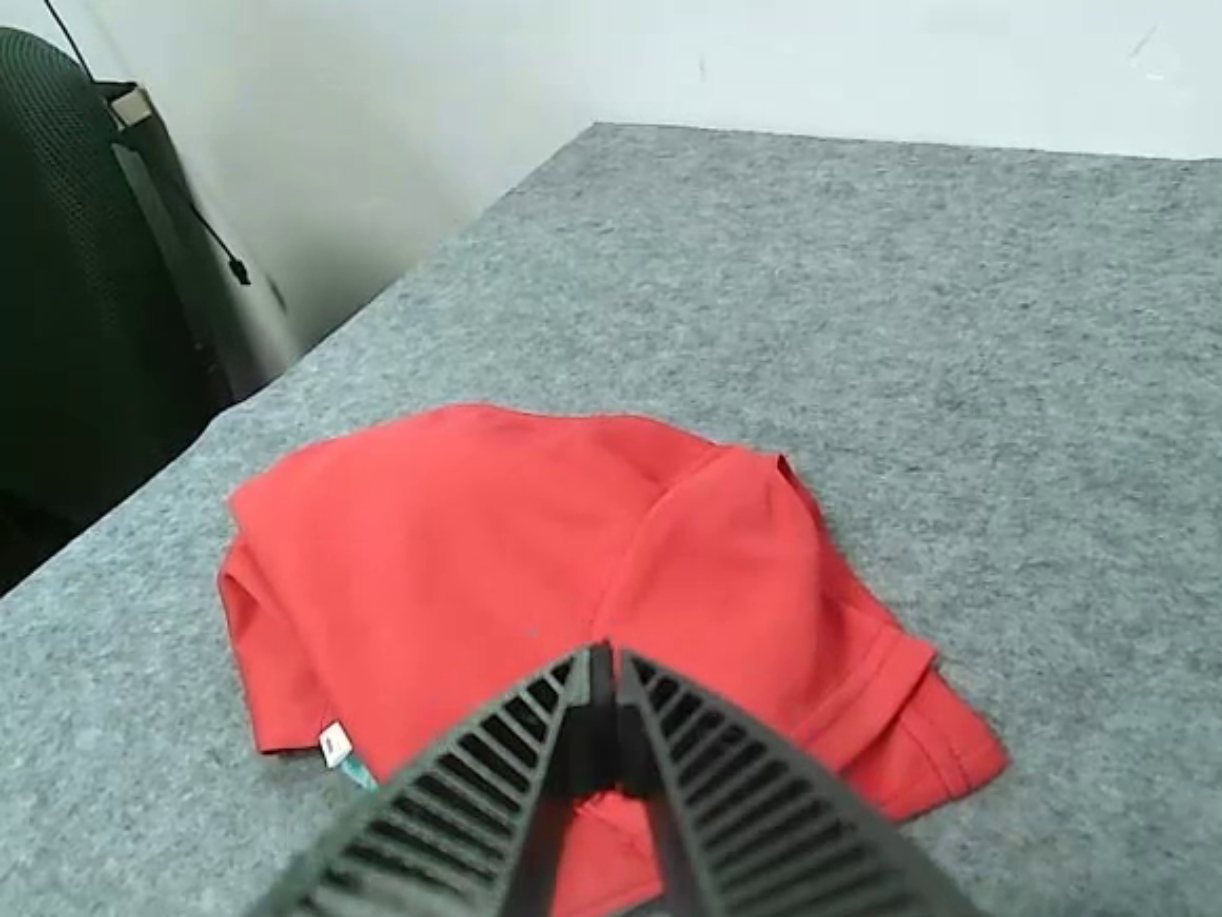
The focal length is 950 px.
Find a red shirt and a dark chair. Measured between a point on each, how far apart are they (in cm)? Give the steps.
Red shirt: at (550, 549), depth ≈ 28.0 cm
Dark chair: at (85, 277), depth ≈ 51.9 cm
Difference in the image plane ≈ 31.5 cm
Depth difference = 51.9 − 28.0 = 23.9 cm
Distance = √(difference in the image plane² + depth difference²) = √(31.5² + 23.9²) = 39.5 cm
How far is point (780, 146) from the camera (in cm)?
53.5
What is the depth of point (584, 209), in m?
0.531
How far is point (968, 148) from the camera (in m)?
0.489
